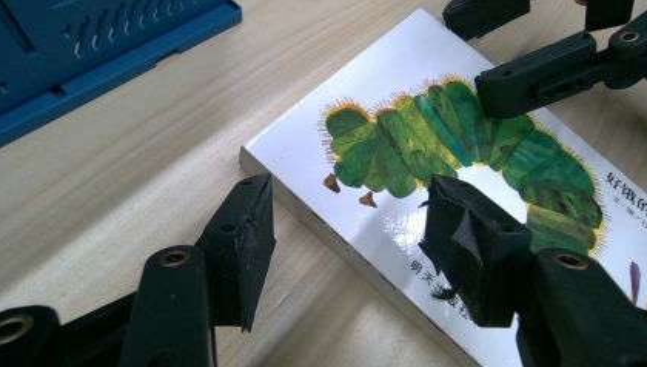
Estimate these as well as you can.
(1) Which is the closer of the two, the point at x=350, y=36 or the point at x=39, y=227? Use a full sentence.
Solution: Between the point at x=350, y=36 and the point at x=39, y=227, the one that comes first in depth is the point at x=39, y=227.
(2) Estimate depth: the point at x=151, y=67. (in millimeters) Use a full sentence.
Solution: The point at x=151, y=67 is at a depth of 137 millimetres.
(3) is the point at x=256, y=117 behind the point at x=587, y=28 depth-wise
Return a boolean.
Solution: false
